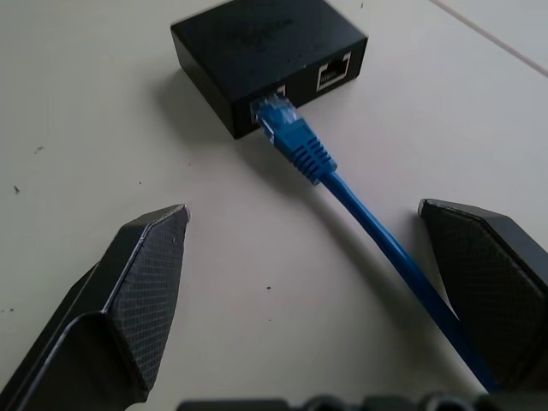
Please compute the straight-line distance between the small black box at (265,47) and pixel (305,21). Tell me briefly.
~0.020 m
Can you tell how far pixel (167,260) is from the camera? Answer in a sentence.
The camera is 0.083 m from pixel (167,260).
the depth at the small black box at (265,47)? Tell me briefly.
Estimated at 0.119 m.
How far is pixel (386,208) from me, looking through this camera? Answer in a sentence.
Its depth is about 0.108 m.
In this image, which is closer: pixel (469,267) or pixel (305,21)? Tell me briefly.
pixel (469,267)
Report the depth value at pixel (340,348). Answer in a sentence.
The depth is 0.089 m.
